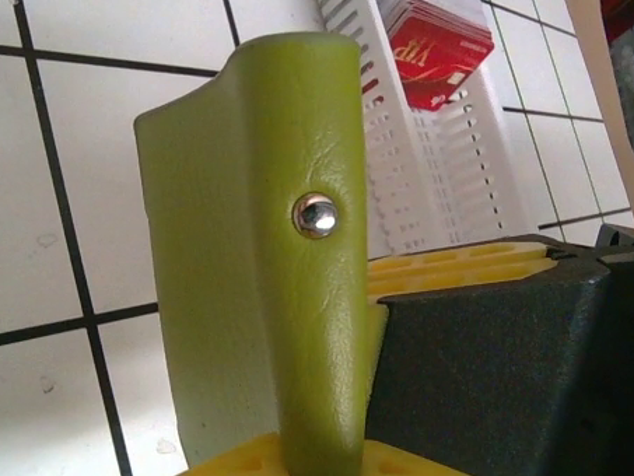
### Looking at this photo, what's the depth of the card holder at (262, 249)?
Around 7.2 cm

### The spot at pixel (310, 177) vs the spot at pixel (528, 395): is the first one farther from the camera?
No

### At what distance from the camera does the spot at pixel (410, 465) appear?
Around 7.9 cm

### Let me know the depth of the spot at pixel (374, 165).
Around 30.7 cm

### hey which is further back, the spot at pixel (42, 399) or the spot at pixel (58, 11)
The spot at pixel (58, 11)

### Judging from the image, how far is the card holder at (262, 249) from the spot at pixel (528, 395)?
Around 5.5 cm

